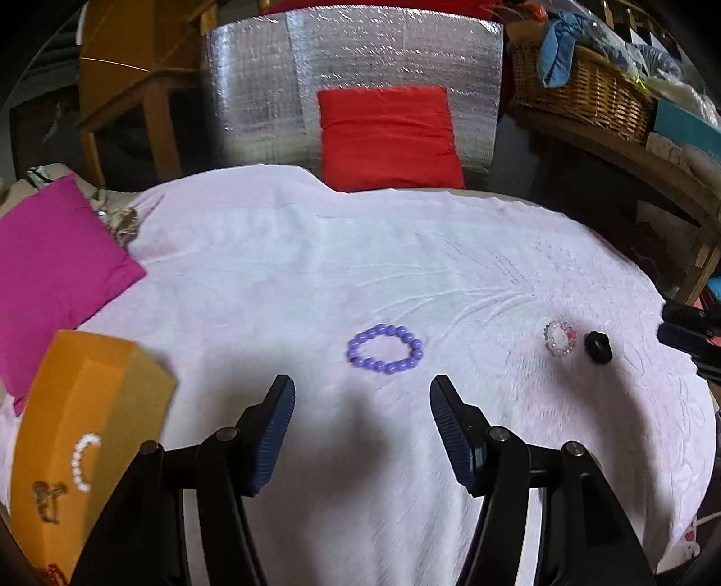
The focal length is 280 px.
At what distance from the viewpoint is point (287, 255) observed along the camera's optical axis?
14.41 inches

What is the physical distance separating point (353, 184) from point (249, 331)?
0.523m

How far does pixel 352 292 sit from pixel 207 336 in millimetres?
164

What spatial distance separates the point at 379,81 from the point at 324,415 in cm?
92.1

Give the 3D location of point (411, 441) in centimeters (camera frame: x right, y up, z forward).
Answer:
(3.7, -9.4, 18.0)

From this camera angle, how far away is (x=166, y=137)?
55.5 centimetres

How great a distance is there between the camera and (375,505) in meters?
0.148

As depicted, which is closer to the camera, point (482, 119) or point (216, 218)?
point (216, 218)

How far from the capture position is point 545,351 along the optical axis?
0.223 meters

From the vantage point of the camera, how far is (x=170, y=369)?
0.746 ft

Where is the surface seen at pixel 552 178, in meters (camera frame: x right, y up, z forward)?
(0.747, 0.511, 0.788)

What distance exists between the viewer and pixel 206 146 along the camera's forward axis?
2.412 ft

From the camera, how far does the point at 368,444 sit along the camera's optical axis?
0.181 m

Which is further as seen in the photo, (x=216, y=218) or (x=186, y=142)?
(x=186, y=142)

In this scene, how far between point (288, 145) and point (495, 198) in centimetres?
68.7

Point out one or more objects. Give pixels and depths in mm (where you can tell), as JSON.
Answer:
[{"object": "magenta cushion", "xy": [50, 271]}, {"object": "silver foil sheet", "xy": [253, 90], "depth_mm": 645}, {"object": "white bead bracelet", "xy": [84, 460]}, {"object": "red cushion", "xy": [388, 135], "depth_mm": 648}]

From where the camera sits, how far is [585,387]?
0.628ft

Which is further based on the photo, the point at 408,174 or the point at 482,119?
the point at 482,119
